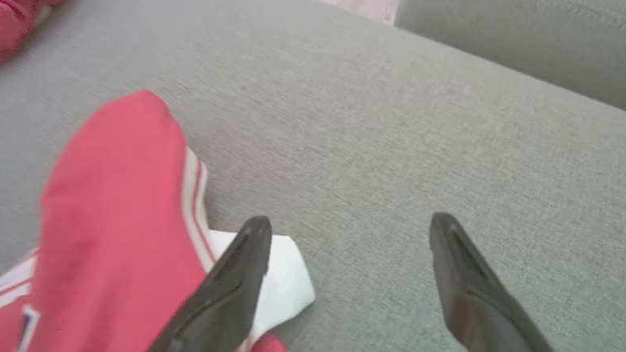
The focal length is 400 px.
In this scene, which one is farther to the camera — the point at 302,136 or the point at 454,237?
the point at 302,136

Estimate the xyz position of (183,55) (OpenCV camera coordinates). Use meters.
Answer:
(-0.101, -0.095, 0.323)

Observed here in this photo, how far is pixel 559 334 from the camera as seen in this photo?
17.6cm

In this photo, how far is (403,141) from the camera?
25.1 cm

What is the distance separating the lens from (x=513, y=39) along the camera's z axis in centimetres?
40.8

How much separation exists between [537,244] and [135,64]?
0.313 metres

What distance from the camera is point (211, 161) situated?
10.26 inches

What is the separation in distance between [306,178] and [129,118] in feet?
0.345

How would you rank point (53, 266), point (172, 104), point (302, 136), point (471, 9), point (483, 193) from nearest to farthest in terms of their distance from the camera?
point (53, 266)
point (483, 193)
point (302, 136)
point (172, 104)
point (471, 9)

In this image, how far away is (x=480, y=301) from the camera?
0.247 feet

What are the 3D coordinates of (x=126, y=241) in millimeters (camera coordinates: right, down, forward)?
(-83, 29, 182)

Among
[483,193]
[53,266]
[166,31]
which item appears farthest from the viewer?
[166,31]

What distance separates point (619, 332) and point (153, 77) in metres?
0.338

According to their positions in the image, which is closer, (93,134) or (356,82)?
(93,134)

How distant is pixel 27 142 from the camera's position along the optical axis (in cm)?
29.7

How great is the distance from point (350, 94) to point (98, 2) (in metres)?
0.268

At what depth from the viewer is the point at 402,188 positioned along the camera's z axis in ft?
0.755

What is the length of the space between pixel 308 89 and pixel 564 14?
28.1cm

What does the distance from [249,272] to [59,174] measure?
0.544 feet

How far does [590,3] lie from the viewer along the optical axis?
0.360 metres

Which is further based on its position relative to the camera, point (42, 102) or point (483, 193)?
point (42, 102)

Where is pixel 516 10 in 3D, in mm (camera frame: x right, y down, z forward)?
(209, -171, 396)

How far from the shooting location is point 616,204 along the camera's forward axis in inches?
8.26
